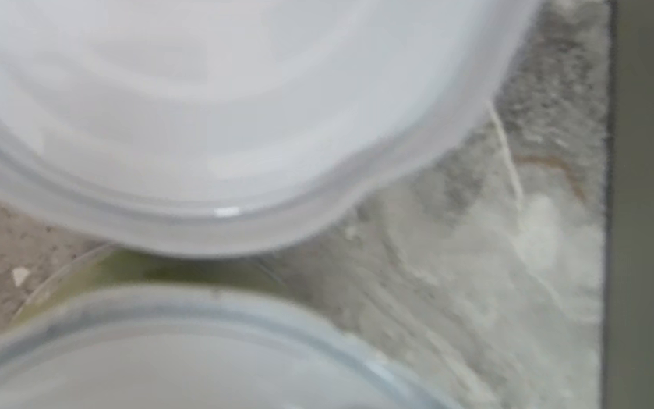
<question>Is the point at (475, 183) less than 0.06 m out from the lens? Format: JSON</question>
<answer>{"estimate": false}</answer>
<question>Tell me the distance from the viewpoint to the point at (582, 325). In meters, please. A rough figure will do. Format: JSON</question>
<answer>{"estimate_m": 0.14}</answer>
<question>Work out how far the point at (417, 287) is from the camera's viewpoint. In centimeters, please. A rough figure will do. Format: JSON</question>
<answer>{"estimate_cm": 13}</answer>
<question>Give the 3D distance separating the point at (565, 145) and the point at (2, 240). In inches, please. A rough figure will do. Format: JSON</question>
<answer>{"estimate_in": 5}</answer>
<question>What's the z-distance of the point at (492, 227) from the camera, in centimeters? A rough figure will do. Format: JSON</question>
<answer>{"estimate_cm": 13}</answer>
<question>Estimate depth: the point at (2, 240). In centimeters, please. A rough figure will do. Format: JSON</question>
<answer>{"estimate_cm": 10}</answer>
